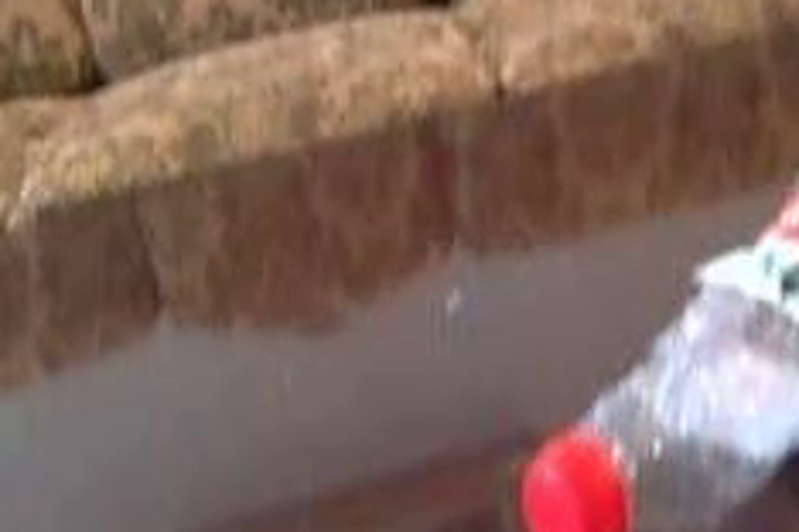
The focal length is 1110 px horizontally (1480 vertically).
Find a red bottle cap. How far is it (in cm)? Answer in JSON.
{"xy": [575, 499], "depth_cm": 33.7}
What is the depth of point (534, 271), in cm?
57.4
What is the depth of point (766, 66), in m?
0.834
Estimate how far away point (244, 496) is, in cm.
42.8
